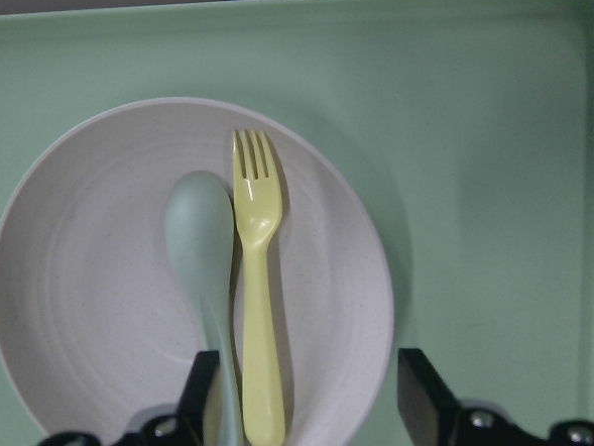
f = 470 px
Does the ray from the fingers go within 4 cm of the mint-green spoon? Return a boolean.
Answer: false
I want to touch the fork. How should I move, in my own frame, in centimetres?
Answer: left by 2.1 cm, up by 6.1 cm and forward by 7.5 cm
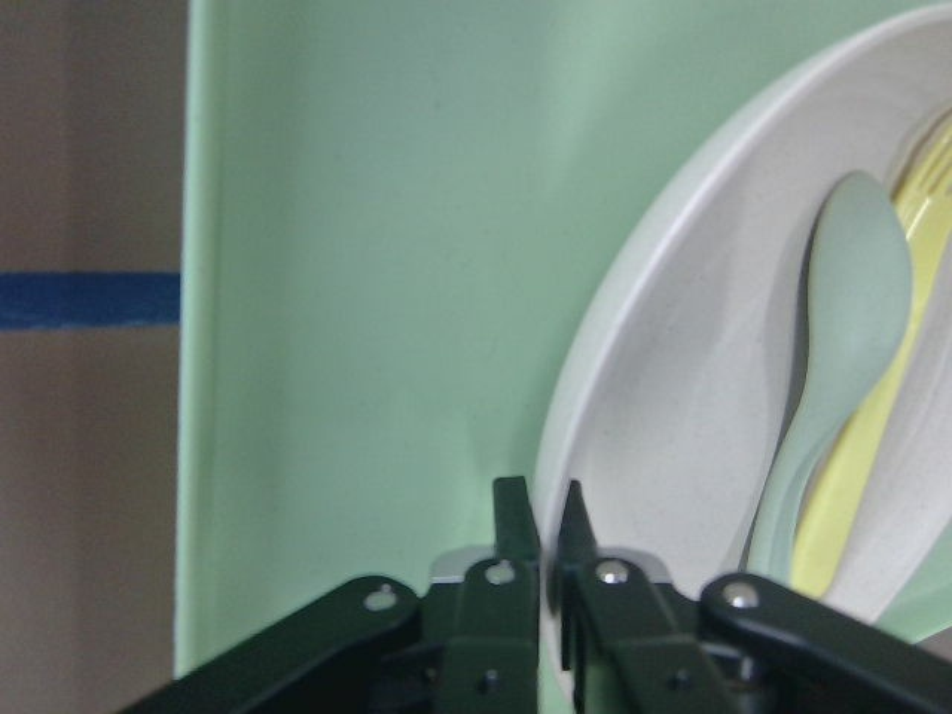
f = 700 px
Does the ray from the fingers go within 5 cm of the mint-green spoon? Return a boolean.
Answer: false
